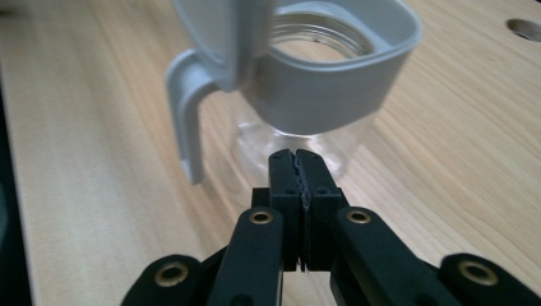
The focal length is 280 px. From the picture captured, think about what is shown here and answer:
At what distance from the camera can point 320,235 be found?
0.078m

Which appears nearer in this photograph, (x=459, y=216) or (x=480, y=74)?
(x=459, y=216)

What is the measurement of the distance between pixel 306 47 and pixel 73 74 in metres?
0.211

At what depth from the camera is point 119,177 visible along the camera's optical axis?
0.181 m

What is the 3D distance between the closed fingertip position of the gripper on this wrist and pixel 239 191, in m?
0.078

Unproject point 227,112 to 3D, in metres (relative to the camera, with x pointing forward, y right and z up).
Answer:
(0.221, -0.034, 0.032)

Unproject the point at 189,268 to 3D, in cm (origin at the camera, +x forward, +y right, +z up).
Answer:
(5.7, -1.7, -2.4)

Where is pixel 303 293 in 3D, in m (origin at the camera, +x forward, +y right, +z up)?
(0.152, 0.018, -0.078)

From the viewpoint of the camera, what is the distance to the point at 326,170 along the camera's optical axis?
3.65 inches

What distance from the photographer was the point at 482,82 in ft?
0.890

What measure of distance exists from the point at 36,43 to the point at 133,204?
19.7 cm

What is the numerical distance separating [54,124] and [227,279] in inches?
8.52

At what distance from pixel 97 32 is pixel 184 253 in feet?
0.773

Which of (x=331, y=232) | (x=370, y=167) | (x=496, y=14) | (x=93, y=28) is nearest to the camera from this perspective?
(x=331, y=232)

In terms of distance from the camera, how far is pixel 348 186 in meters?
0.191

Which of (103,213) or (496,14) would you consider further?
(496,14)

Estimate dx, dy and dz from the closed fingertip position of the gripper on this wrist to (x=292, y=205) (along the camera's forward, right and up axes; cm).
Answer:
(-3.3, -0.2, -0.9)

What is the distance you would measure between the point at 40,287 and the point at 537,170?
337mm

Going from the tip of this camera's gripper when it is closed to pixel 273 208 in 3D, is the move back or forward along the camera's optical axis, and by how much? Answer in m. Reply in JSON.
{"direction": "back", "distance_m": 0.033}

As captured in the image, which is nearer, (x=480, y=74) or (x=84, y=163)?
(x=84, y=163)

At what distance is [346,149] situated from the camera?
0.209 meters

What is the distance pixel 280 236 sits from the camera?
0.211 ft

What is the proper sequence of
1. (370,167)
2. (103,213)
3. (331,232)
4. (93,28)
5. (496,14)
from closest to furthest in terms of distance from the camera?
1. (331,232)
2. (103,213)
3. (370,167)
4. (93,28)
5. (496,14)

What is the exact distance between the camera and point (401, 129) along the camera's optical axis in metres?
0.226

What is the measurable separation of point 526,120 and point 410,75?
0.105 m

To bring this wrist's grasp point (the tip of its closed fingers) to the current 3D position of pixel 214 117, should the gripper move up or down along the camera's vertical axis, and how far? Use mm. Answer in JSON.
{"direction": "up", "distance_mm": 34}

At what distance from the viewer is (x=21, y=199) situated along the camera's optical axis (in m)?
0.168
